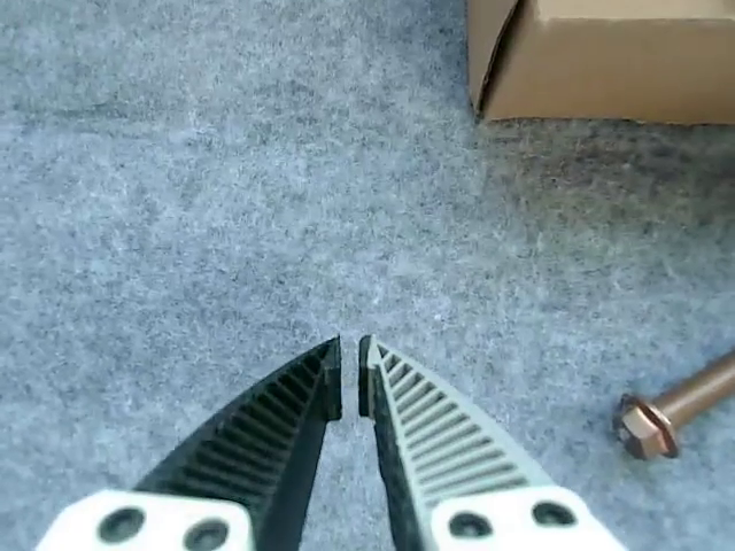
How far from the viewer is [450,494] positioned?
0.263ft

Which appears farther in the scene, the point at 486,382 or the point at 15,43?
the point at 15,43

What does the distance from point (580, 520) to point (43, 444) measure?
16.1cm

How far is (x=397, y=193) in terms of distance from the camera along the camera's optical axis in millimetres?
162

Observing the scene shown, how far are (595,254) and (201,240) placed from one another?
0.122 metres

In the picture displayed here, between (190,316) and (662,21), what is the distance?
0.143 meters

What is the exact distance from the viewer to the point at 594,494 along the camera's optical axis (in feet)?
0.499

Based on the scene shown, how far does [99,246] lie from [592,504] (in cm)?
17.0

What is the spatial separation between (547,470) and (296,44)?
0.509 feet

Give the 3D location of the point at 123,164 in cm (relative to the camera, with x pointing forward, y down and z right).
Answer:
(17.0, -3.6, -8.0)

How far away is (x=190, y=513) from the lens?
73 millimetres

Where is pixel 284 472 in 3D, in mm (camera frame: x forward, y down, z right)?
(88, 33, -14)

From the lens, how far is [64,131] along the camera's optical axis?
0.173 meters

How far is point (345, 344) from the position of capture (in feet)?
0.523

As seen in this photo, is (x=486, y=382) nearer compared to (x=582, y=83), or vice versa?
(x=582, y=83)

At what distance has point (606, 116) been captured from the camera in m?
0.156

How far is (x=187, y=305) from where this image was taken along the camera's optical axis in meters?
0.162

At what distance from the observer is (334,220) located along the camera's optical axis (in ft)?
0.531

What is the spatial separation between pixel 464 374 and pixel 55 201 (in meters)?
0.143

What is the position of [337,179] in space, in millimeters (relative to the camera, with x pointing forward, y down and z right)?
(164, -30, -10)

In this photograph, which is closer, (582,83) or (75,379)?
(582,83)

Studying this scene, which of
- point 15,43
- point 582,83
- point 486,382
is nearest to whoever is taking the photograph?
point 582,83

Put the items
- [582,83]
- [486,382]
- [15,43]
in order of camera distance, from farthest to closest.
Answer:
[15,43] → [486,382] → [582,83]
